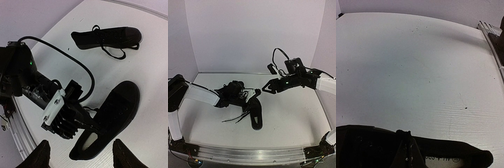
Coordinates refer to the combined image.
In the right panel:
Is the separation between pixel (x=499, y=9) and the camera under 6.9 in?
nope
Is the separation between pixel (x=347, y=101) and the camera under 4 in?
nope
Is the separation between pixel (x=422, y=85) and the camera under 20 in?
yep
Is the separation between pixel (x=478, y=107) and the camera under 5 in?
nope
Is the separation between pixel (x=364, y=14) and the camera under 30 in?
yep
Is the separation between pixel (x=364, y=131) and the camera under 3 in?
nope
